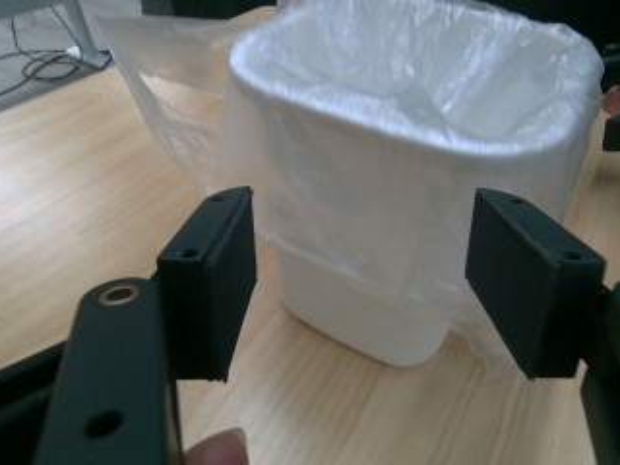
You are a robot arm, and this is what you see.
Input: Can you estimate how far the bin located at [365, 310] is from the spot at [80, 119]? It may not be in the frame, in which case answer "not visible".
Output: 362 millimetres.
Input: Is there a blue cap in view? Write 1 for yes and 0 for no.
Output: 0
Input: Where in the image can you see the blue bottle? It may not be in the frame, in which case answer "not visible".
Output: not visible
